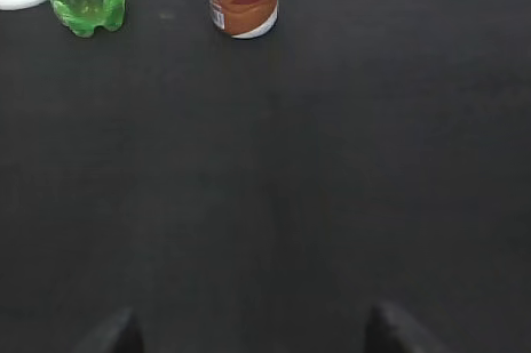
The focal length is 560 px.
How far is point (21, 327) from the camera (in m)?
0.311
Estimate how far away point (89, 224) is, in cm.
35.0
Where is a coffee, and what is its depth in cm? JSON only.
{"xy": [244, 3], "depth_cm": 41.0}
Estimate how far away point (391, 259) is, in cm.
32.1
